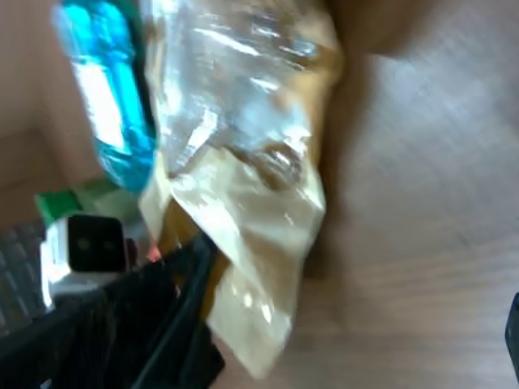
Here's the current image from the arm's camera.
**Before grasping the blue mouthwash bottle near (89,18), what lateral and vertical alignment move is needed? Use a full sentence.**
Along its own axes, the gripper should go toward the blue mouthwash bottle near (89,18) by 0.140 m to the left and 0.046 m up.

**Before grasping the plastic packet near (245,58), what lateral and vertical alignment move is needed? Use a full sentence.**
Along its own axes, the gripper should go toward the plastic packet near (245,58) by 0.024 m to the left and 0.043 m up.

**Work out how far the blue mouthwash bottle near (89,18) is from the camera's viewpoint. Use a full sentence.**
The distance from the camera to the blue mouthwash bottle near (89,18) is 0.254 m.

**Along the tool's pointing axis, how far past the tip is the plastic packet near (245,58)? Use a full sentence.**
For the fingertips to be even with the plastic packet near (245,58), the arm must advance 0.079 m.

